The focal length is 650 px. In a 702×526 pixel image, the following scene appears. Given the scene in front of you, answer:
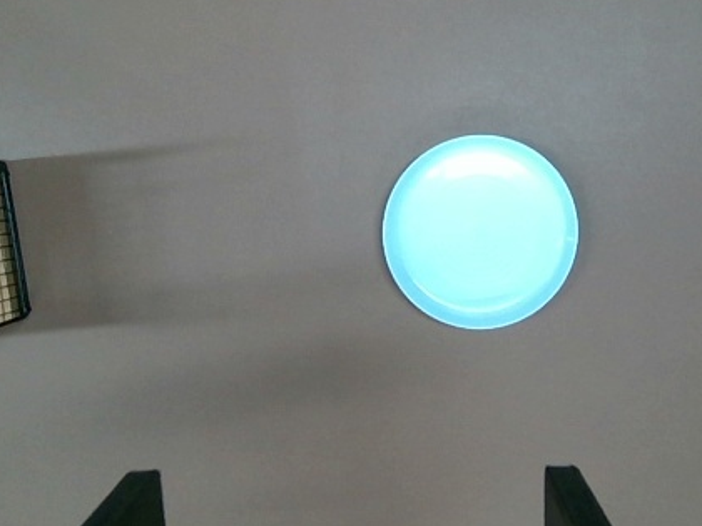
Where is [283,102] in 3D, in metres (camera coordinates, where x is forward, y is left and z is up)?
(0.627, 0.064, 0.155)

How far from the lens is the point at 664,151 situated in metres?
0.593

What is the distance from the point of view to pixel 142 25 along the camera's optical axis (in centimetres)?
63.3

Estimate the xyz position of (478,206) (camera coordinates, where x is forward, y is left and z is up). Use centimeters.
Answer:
(61.9, -12.4, 5.5)

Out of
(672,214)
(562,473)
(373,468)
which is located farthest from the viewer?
(373,468)

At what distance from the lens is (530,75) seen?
59.9 centimetres

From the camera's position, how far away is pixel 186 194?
649mm

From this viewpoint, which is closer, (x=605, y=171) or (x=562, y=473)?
(x=562, y=473)

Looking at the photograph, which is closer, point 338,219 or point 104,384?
point 338,219

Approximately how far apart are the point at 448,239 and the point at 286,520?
1.097 ft

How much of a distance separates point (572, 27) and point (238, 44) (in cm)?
31.9

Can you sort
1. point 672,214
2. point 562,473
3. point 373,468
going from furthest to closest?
1. point 373,468
2. point 672,214
3. point 562,473

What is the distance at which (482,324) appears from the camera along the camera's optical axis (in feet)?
2.032

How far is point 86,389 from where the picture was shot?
2.248 ft

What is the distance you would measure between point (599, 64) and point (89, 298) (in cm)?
55.2

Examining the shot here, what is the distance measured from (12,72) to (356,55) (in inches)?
13.43

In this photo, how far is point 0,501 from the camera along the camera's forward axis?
2.332 ft

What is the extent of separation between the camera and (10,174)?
666 millimetres

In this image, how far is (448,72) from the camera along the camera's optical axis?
607 millimetres

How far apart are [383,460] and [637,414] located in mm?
258

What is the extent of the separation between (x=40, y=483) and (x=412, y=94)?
555 mm

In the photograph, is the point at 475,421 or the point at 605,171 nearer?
the point at 605,171

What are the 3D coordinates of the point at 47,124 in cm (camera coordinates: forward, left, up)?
(65.5, 29.9, 13.8)
